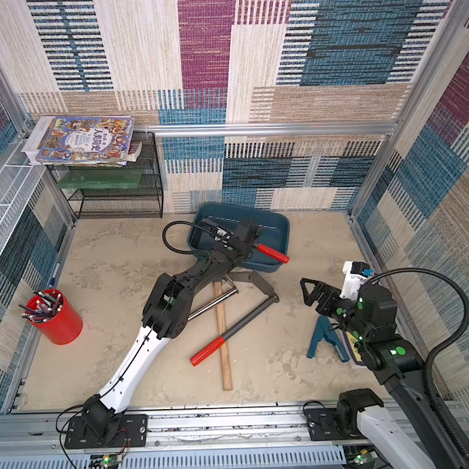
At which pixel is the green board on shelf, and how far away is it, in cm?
(74, 178), 101.2 cm
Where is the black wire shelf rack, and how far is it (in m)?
(140, 202), 1.216 m
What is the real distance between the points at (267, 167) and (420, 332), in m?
0.733
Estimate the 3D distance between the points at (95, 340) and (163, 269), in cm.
31.9
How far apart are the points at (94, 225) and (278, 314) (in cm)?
80.0
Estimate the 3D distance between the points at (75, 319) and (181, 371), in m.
0.390
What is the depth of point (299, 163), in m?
1.104
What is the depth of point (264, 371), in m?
0.847
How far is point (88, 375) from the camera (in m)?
0.842
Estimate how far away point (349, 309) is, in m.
0.650
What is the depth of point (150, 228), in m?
1.193
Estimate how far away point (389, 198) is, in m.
1.053
